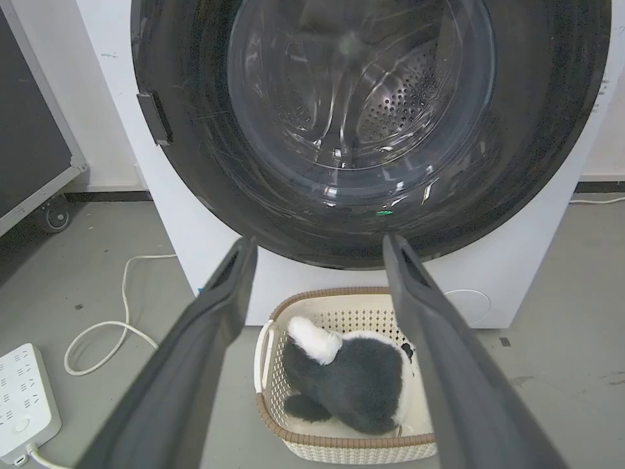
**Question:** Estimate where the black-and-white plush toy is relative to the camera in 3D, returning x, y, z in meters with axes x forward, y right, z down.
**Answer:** (0.473, 0.028, 0.212)

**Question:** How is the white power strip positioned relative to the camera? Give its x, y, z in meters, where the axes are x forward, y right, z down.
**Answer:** (0.520, -0.525, 0.339)

